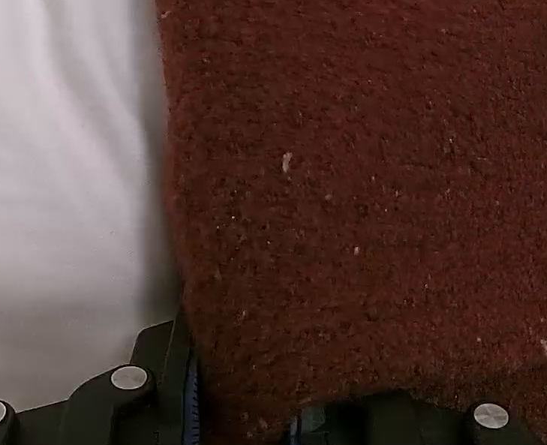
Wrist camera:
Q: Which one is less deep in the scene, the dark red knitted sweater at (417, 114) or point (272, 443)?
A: Point (272, 443).
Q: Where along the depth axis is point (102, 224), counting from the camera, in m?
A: Around 0.113m.
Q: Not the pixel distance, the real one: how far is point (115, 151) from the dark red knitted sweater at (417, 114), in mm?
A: Around 84mm.
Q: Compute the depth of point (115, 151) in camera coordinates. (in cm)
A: Around 11.7cm.
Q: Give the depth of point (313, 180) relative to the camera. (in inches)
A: Around 4.4in.
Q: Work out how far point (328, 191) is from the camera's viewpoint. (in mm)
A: Around 111mm.
